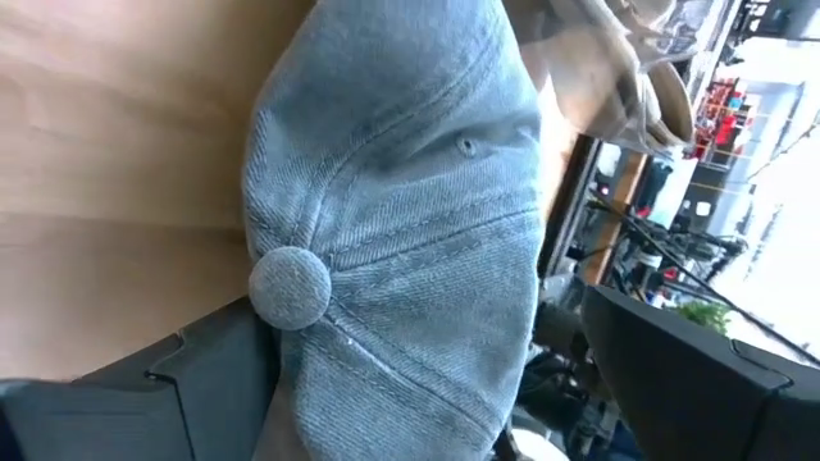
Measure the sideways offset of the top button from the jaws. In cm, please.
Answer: About 3.4 centimeters to the left.
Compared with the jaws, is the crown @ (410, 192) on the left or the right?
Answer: Looks like left.
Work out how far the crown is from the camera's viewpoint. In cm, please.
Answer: I'd say 9.7 centimeters.
